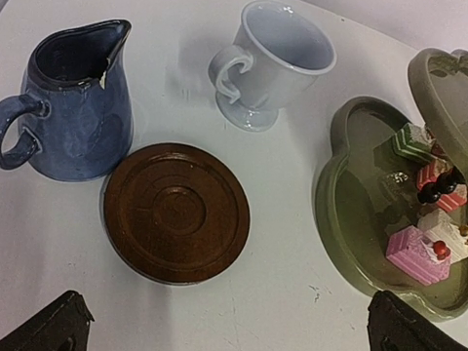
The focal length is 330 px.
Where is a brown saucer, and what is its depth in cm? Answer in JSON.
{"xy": [176, 213], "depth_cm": 23.7}
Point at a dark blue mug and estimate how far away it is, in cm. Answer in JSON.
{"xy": [75, 110], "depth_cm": 18.3}
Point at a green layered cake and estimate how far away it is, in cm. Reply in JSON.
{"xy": [412, 142], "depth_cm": 35.4}
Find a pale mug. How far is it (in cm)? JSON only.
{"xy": [278, 61], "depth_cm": 23.0}
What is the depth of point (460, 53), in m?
0.29
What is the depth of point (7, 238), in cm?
18.6
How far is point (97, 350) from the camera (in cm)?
17.2
